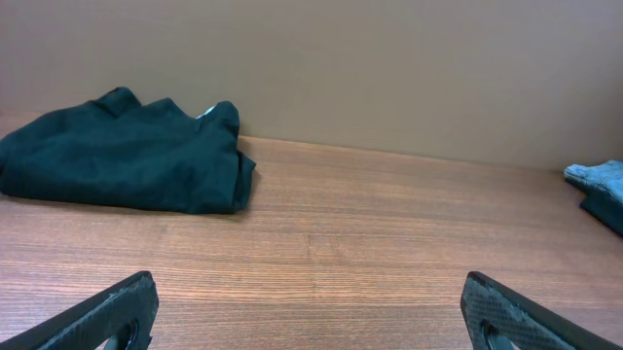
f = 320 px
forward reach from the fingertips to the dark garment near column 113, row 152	29 centimetres
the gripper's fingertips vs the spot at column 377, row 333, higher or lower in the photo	higher
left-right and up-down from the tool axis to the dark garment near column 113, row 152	left: 25 centimetres / down: 7 centimetres
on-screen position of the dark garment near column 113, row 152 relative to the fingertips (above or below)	above
